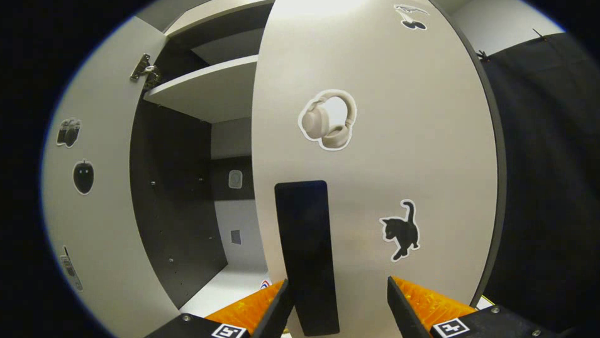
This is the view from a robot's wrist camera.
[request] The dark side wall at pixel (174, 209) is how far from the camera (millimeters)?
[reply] From where the picture was taken, the dark side wall at pixel (174, 209) is about 340 mm away.
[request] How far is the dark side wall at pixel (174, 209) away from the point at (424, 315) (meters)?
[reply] The straight-line distance between the dark side wall at pixel (174, 209) and the point at (424, 315) is 0.425 m.
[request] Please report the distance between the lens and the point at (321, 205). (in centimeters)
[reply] The camera sees the point at (321, 205) at a depth of 13.1 cm.
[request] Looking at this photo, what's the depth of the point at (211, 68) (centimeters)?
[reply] In this image, the depth of the point at (211, 68) is roughly 24.1 cm.
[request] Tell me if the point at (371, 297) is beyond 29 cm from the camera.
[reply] No.
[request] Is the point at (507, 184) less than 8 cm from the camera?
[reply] No.
